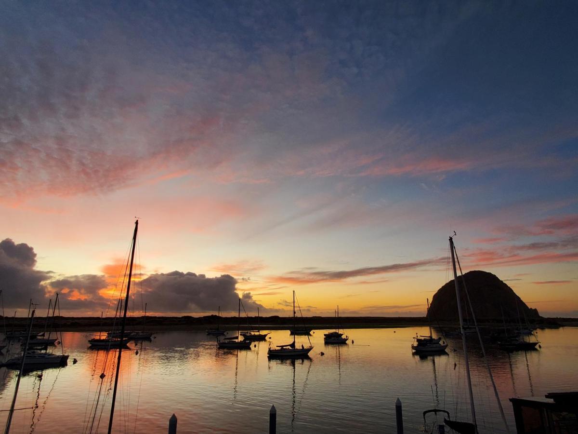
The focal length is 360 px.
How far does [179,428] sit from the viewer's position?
32.7 meters

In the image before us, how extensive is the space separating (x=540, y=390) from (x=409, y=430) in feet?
104

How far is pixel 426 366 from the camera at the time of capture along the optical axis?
73.8m

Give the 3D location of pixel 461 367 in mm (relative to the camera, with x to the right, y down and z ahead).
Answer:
(35065, 30651, 72750)

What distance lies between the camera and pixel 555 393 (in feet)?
62.5

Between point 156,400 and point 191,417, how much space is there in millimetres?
10628

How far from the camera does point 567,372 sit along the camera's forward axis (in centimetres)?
6519

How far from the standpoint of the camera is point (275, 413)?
24016 mm

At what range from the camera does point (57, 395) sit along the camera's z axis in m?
47.4

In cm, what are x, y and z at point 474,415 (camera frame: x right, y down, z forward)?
(1467, 1574, 2830)

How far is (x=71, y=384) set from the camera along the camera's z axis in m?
54.7

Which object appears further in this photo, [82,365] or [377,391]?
[82,365]

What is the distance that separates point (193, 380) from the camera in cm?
5756

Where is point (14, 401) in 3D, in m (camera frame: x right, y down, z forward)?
(-20.66, 13.89, 26.86)

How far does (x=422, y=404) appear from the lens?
42.1 meters

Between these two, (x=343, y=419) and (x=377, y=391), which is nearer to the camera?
(x=343, y=419)

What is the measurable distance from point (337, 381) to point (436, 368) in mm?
26877

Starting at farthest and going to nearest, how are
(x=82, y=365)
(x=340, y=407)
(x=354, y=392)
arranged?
(x=82, y=365)
(x=354, y=392)
(x=340, y=407)

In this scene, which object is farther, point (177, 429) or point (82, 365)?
point (82, 365)

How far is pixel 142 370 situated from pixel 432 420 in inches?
2124

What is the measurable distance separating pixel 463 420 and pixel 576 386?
3039 centimetres

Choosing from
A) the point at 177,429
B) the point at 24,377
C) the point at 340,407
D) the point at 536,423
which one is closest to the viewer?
the point at 536,423

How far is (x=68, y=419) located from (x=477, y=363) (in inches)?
2909
